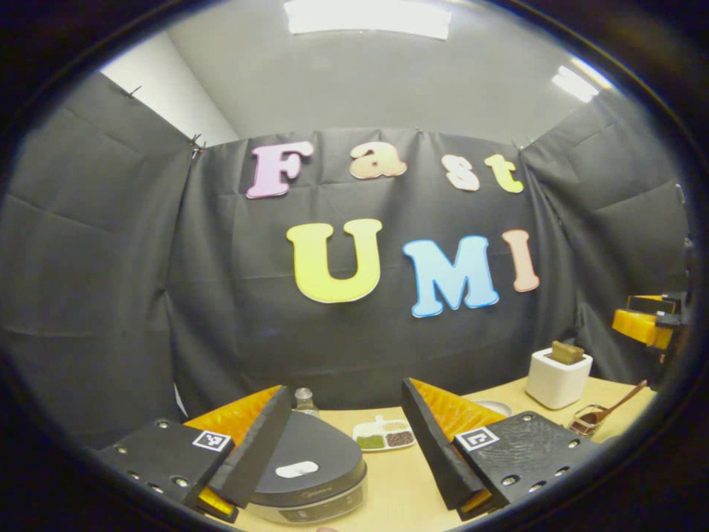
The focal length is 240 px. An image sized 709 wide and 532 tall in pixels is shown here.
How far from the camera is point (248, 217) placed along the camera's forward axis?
91.3cm

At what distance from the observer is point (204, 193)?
35.92 inches

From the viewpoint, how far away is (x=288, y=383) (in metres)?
0.744

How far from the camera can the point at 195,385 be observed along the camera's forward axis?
2.171 ft

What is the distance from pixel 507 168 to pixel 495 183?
0.184 m

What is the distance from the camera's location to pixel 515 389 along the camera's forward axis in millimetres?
646

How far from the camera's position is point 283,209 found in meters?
0.943

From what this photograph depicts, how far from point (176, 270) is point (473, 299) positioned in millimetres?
1239

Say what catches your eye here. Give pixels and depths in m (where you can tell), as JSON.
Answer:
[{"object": "table", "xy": [404, 480]}, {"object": "white toaster-looking box", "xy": [557, 375]}, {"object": "pale button", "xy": [297, 468]}, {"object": "small bottle", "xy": [304, 400], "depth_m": 0.505}]

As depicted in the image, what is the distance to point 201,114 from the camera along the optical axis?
1.515 m

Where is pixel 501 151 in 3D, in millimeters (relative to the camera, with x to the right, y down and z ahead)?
(885, -781, 1056)

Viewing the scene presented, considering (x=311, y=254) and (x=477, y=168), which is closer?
(x=311, y=254)

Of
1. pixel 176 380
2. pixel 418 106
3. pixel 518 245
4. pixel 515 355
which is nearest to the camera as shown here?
pixel 176 380

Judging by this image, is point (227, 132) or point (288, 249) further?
point (227, 132)

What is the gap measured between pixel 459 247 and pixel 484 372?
620mm

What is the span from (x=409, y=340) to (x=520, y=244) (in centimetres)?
73.3

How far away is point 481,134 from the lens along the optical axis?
2.038 meters

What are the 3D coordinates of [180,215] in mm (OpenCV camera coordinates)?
(-800, -273, 851)
